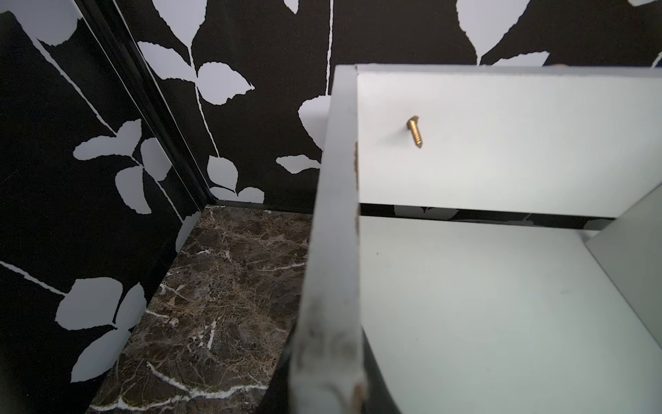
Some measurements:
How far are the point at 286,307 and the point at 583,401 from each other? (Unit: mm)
350 mm.

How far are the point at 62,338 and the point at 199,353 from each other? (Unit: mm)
174 mm.

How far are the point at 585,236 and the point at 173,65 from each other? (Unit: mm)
526 mm.

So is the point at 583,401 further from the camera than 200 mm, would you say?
No.

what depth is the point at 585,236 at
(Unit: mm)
179 mm.

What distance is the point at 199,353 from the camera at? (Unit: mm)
356 mm.

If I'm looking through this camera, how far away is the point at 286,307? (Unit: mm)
397 mm.

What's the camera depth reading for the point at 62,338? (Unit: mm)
314 mm.

